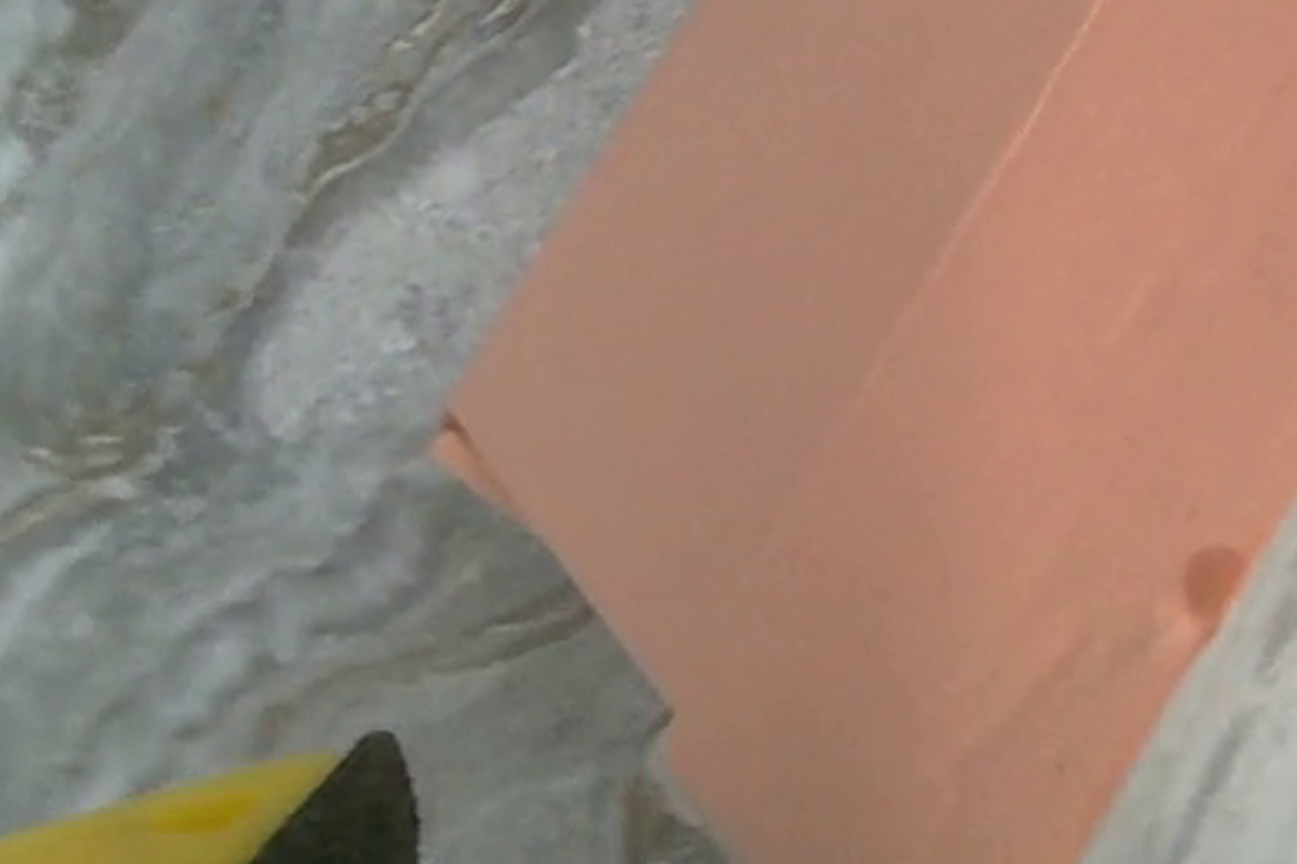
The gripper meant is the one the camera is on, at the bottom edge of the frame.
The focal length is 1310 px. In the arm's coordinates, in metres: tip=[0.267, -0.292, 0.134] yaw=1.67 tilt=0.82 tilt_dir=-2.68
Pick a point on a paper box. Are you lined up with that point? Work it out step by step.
Paper box: pixel (1085, 198)
Going straight down, the gripper lands at: (891, 822)
Error right in the image ~ 0.017 m
Error up in the image ~ 0.050 m
Image right, in the arm's axes = (cos(yaw), sin(yaw)) = (cos(1.67), sin(1.67)) = (-0.099, 0.995)
Image up, in the arm's axes = (-sin(yaw), cos(yaw)) = (-0.995, -0.099)
Move = error right * image right + error up * image up = 0.017 * (-0.099, 0.995) + 0.050 * (-0.995, -0.099) = (-0.051, 0.012) m
Goal = tip + move = (0.267, -0.292) + (-0.051, 0.012) = (0.216, -0.280) m
Distance to move = sqrt((-0.051)**2 + 0.012**2) = 0.052 m
Lined up (within 0.02 m)? 0.052 >= 0.02, so no
